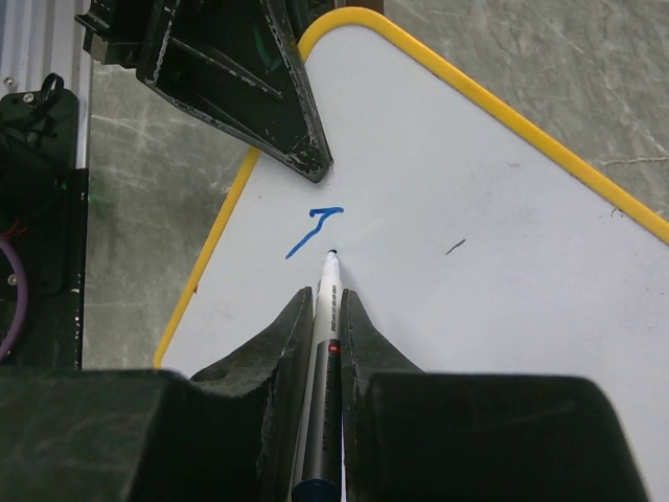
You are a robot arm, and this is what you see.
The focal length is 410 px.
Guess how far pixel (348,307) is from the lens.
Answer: about 125 mm
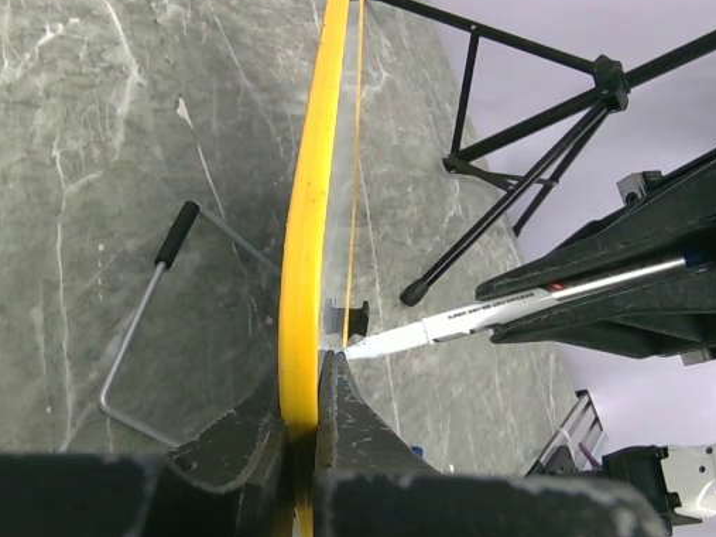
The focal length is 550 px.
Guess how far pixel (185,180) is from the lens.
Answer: about 375 mm
